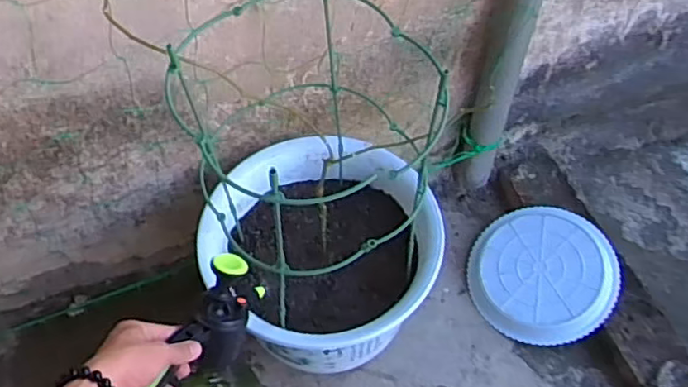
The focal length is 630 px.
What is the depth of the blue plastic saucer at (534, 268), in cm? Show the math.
Opposite edges: (466, 275), (621, 275)
Actual size ≈ 26.4 cm
Size in the image = 621 − 466 = 155 px
Depth = focal length × actual size / size in the image = 630 × 26.4 / 155 = 107.3 cm
